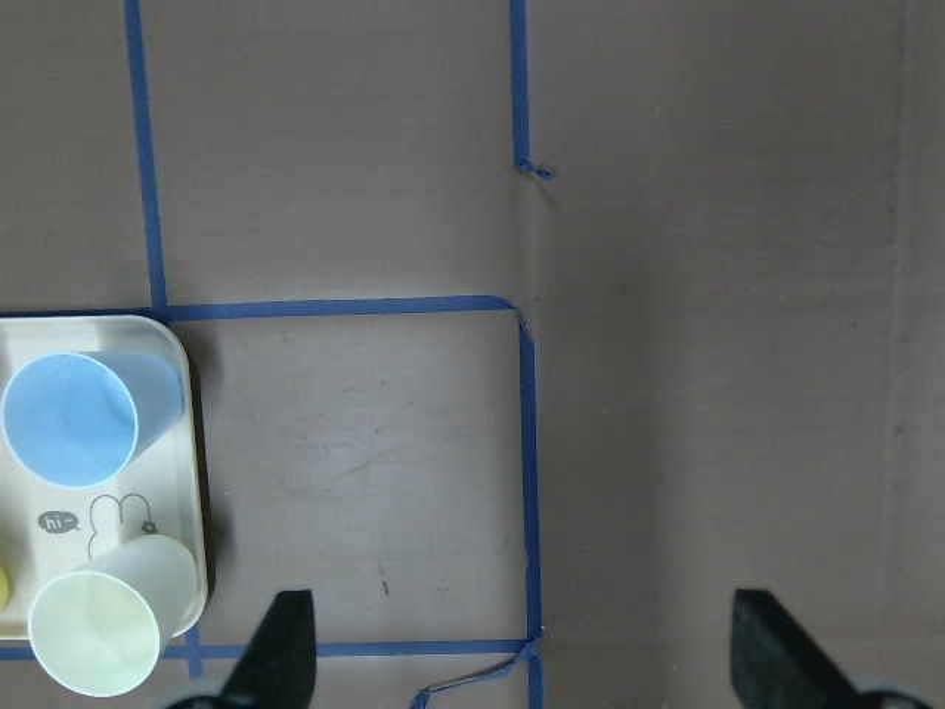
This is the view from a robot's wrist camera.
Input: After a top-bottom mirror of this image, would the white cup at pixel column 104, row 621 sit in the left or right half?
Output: Left
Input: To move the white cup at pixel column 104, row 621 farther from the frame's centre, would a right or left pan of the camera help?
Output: Right
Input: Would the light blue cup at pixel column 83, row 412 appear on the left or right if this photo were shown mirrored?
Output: Right
